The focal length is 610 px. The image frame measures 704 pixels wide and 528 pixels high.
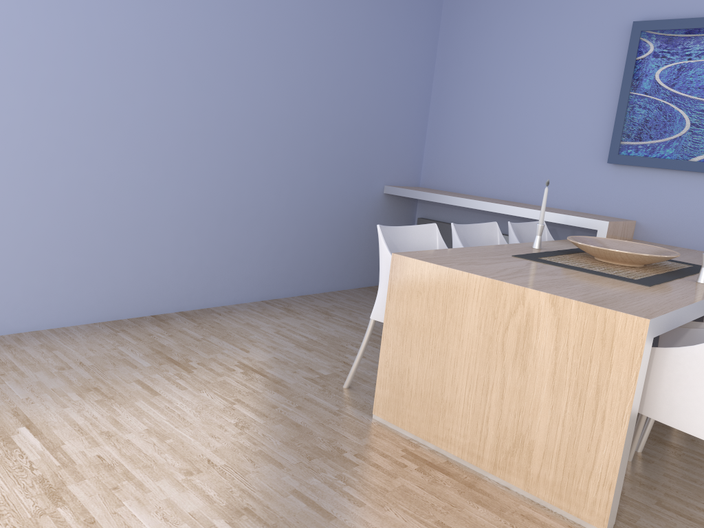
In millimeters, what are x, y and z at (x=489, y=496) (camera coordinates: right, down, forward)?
(470, 797, 2087)

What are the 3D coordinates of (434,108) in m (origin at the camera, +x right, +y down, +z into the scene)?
(0.69, -1.30, 5.10)

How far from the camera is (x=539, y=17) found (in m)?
4.42

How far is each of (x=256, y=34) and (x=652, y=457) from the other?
314 centimetres

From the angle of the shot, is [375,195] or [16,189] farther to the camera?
[375,195]

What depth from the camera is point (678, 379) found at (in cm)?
189

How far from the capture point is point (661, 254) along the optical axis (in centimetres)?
288

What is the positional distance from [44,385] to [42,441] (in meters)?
0.50

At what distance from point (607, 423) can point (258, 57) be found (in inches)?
117

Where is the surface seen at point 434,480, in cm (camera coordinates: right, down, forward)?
(29, 77, 215)

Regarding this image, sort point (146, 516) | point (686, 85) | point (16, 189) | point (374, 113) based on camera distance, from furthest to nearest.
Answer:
point (374, 113)
point (686, 85)
point (16, 189)
point (146, 516)

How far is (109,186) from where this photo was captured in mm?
3317

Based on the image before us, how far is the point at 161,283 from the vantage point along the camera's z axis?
3.66m

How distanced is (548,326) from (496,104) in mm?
3081

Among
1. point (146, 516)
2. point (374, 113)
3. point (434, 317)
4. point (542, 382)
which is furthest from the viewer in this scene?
point (374, 113)

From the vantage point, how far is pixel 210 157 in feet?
12.2

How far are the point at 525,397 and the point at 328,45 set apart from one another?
2.99 m

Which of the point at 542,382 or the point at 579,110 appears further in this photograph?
the point at 579,110

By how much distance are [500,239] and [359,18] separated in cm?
202

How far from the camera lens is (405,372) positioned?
8.04ft

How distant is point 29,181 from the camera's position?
302cm

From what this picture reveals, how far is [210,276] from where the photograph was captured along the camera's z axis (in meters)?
3.91

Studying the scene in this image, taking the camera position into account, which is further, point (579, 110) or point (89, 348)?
point (579, 110)
